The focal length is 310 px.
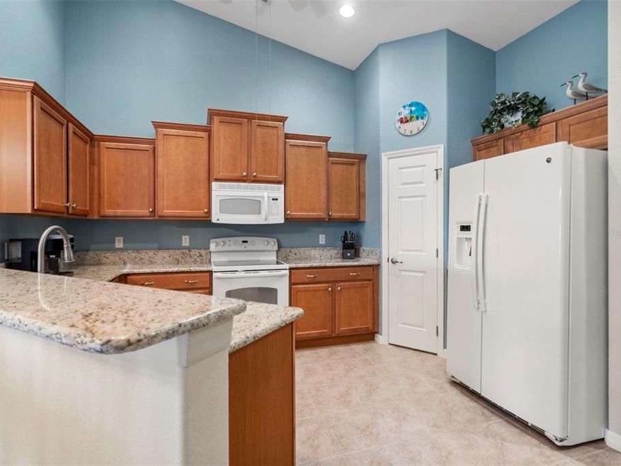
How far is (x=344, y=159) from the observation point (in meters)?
3.78

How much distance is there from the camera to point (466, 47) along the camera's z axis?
11.0ft

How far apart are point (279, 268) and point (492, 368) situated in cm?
195

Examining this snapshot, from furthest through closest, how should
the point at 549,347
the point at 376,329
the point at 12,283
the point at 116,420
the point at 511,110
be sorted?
the point at 376,329, the point at 511,110, the point at 549,347, the point at 12,283, the point at 116,420

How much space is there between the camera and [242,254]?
3562 mm

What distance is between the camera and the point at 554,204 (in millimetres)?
1841

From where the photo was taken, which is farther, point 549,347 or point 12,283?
point 549,347

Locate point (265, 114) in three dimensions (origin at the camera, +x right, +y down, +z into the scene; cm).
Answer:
(-53, -140, 362)

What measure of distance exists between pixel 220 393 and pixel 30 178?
2.08 metres

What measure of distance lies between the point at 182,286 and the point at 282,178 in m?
1.52

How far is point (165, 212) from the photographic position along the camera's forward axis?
3.08 meters

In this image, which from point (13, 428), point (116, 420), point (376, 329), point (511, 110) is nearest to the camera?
point (116, 420)

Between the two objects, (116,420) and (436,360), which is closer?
(116,420)

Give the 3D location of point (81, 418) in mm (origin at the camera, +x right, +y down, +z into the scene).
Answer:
(-497, 402, 649)

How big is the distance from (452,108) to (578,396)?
8.61 ft

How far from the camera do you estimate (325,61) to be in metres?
4.02

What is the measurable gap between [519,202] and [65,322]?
92.4 inches

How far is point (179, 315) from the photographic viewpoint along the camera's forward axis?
56 cm

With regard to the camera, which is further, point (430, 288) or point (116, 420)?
point (430, 288)

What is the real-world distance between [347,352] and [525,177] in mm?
2256

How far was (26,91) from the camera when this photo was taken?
182 centimetres

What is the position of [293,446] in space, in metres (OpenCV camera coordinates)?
(-0.06, 0.78, 1.13)

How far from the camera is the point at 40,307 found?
2.17ft
